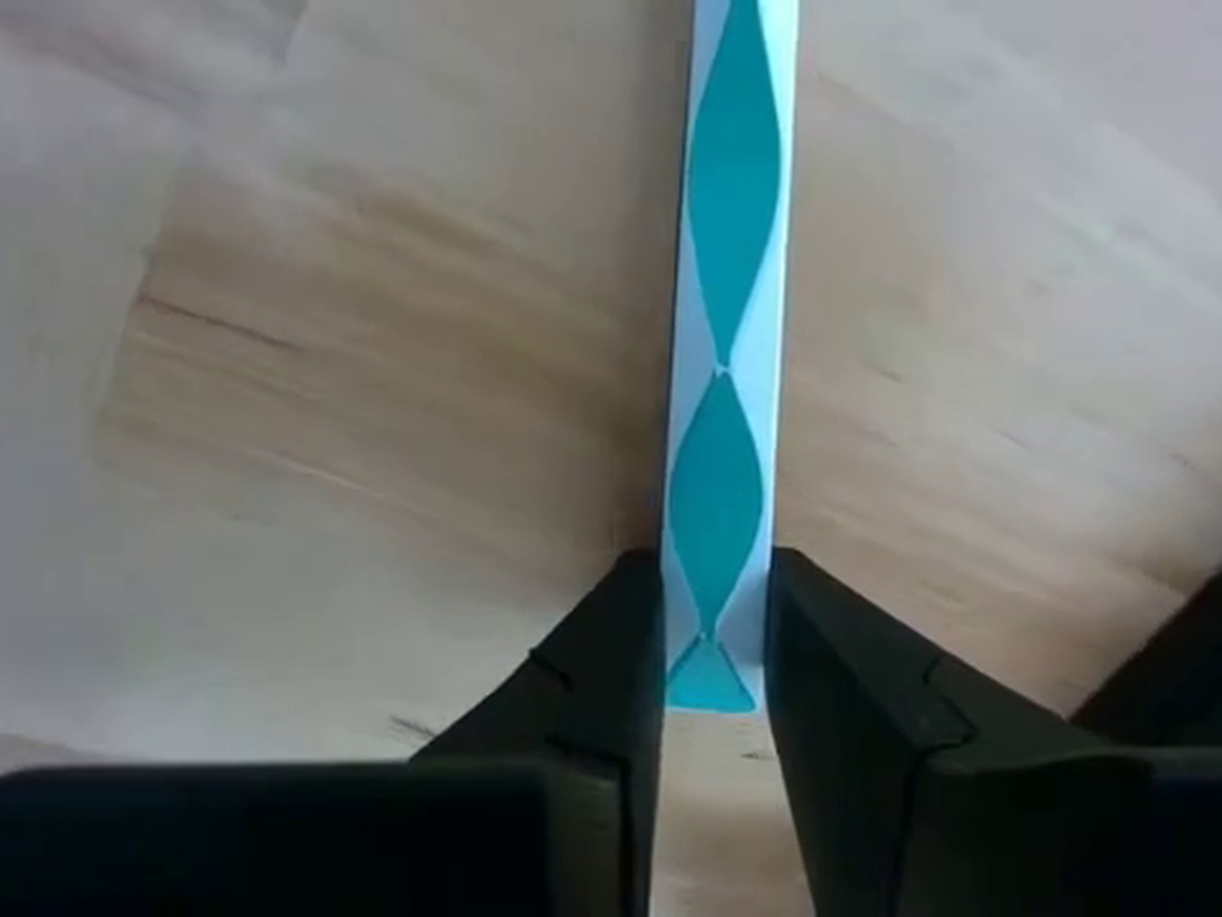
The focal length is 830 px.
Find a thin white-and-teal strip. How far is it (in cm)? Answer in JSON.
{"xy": [716, 309], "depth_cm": 8.5}
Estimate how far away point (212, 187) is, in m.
0.08
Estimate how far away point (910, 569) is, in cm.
11.8
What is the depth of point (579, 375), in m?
0.10
